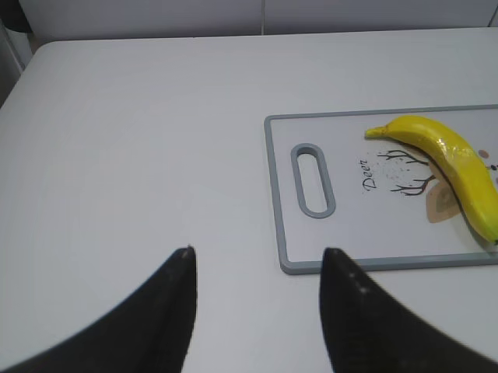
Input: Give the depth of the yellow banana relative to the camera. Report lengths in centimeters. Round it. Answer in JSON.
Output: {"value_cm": 40}
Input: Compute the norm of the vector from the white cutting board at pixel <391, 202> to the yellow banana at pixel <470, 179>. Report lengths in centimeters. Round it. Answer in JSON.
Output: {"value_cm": 8}
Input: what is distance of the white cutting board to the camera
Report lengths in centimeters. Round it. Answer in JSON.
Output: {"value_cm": 42}
